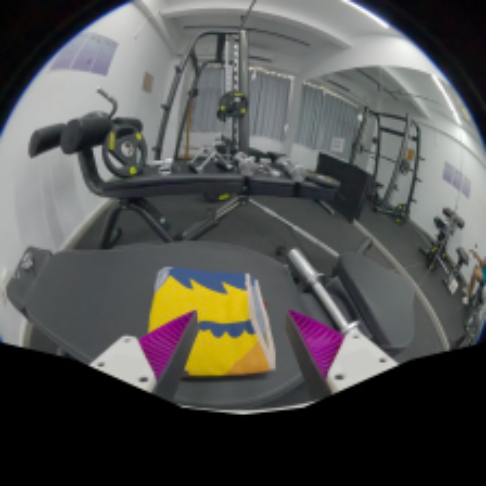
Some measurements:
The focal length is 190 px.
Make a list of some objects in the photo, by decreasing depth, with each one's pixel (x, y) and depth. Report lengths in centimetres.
gray window blind: [328, 124]; 395.8 cm
gray window blind: [267, 94]; 350.2 cm
black flat panel: [354, 181]; 203.2 cm
black weight bench: [155, 213]; 91.6 cm
silver dumbbell: [267, 168]; 89.0 cm
silver dumbbell: [298, 172]; 81.1 cm
silver dumbbell: [246, 163]; 77.0 cm
black weight bench: [352, 313]; 37.7 cm

